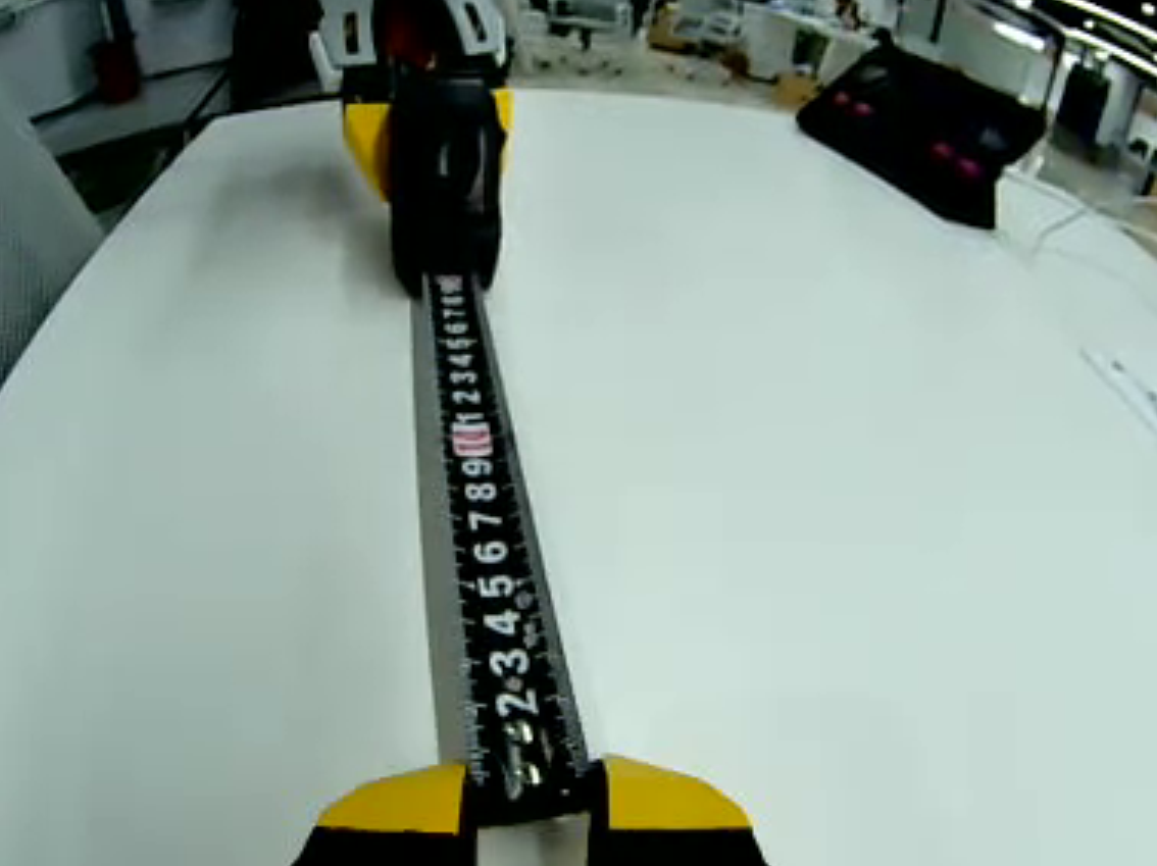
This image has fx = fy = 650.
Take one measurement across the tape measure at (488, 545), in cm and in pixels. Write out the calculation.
Actual span ≈ 2.9 cm
Endpoints: (427, 559), (535, 536)
Span in the image = √((535 − 427)² + (559 − 536)²) = 110 px
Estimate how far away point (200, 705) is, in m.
0.131
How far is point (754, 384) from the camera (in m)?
0.243
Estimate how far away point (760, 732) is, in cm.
13.9
